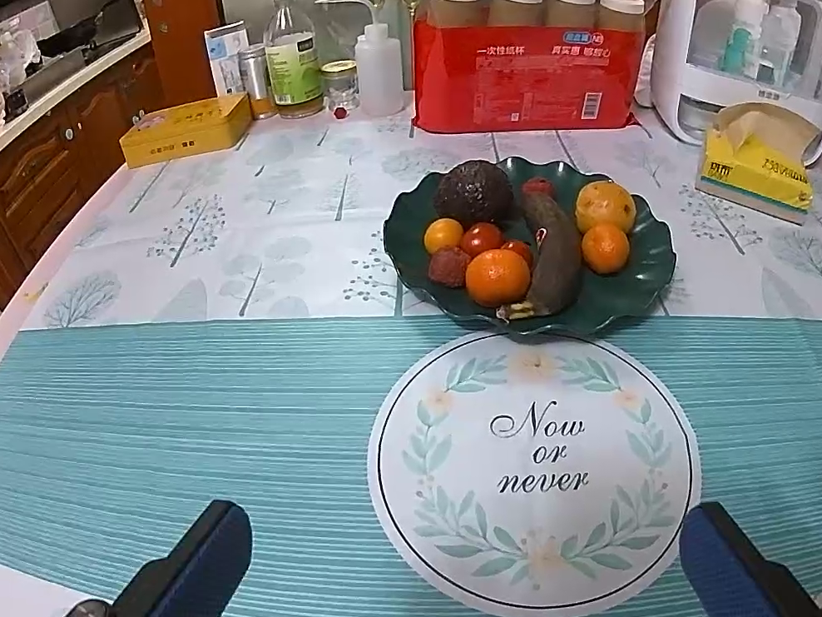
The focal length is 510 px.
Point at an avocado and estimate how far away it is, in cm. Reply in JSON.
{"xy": [473, 192], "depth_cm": 39.1}
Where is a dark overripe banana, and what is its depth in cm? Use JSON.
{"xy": [552, 259], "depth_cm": 36.5}
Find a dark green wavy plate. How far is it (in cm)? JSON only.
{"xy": [646, 288], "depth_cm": 37.0}
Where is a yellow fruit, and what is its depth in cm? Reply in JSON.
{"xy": [605, 205], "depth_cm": 39.4}
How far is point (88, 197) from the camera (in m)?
1.290
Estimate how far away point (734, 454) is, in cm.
29.3
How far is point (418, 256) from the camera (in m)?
0.398
